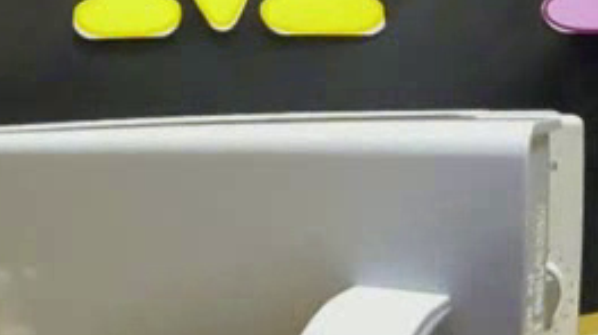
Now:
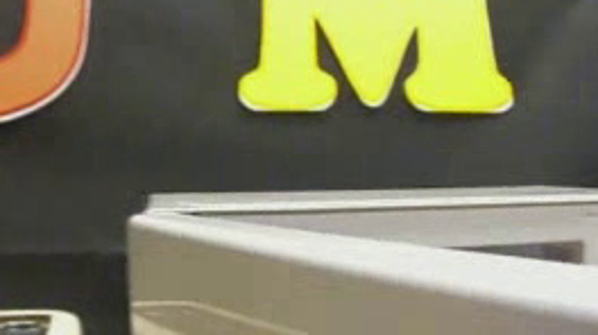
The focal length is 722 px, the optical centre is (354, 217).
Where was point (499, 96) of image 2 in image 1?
[369, 17]
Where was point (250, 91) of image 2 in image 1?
[85, 18]
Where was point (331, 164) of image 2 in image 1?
[178, 93]
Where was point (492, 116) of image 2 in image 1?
[361, 39]
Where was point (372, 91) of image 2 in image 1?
[222, 14]
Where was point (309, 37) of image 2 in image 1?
out of view
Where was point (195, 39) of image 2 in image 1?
out of view
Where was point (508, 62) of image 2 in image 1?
out of view
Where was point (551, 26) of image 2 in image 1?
out of view
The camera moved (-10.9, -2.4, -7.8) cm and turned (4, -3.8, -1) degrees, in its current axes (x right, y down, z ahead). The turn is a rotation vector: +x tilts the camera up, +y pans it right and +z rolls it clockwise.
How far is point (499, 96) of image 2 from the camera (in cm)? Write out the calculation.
Match in image 1: (369, 17)
Lens distortion: too large to triangulate
Depth by eye ≈ 87.3 cm
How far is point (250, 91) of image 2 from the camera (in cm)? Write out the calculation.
Match in image 1: (85, 18)
Lens distortion: too large to triangulate
Depth by eye ≈ 78.1 cm
